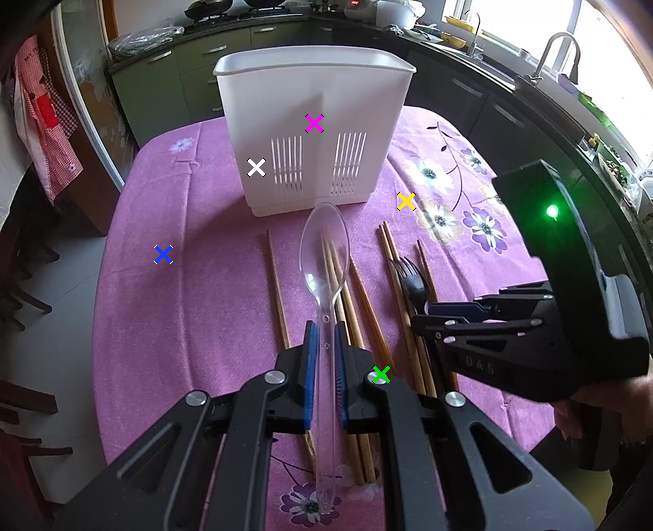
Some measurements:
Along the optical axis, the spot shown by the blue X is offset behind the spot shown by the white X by 3.3 cm.
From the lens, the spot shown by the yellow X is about 27.7 cm away.
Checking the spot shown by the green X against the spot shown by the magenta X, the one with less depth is the spot shown by the green X.
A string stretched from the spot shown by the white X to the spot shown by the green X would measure 18.1 cm.
